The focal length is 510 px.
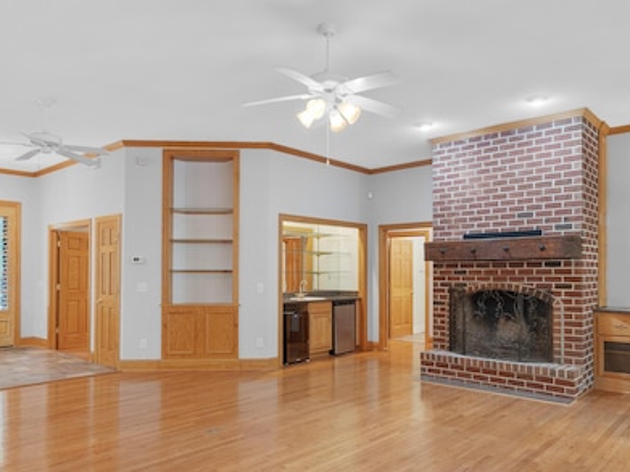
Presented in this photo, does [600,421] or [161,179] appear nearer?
[600,421]

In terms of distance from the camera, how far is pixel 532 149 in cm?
523

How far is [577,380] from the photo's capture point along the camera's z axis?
180 inches

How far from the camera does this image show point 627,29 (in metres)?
3.29

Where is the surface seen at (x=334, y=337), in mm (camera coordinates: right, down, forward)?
(292, 1473, 7265)

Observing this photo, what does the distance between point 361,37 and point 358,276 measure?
4.69 meters

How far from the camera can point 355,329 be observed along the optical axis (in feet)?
25.1

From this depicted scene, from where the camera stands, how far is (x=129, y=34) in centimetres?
365

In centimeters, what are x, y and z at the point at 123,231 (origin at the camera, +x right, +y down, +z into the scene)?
(-233, -4, 647)

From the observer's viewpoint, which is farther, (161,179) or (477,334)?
(161,179)

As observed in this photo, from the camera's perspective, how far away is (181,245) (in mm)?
6618

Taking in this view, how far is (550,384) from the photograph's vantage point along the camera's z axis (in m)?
4.63

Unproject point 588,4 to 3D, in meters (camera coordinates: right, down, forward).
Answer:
(1.65, -1.39, 3.01)

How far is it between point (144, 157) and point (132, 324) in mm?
2075

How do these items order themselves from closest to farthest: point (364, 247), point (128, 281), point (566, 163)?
point (566, 163) → point (128, 281) → point (364, 247)

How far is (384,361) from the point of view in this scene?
681cm

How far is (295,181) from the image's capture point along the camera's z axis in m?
6.90

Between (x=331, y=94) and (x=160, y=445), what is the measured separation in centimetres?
271

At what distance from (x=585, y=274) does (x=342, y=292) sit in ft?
12.5

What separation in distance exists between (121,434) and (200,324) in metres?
2.51

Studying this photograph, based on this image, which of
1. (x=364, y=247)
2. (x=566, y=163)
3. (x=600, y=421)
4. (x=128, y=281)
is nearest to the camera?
(x=600, y=421)

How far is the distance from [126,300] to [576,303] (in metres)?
5.14

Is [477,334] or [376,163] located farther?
[376,163]
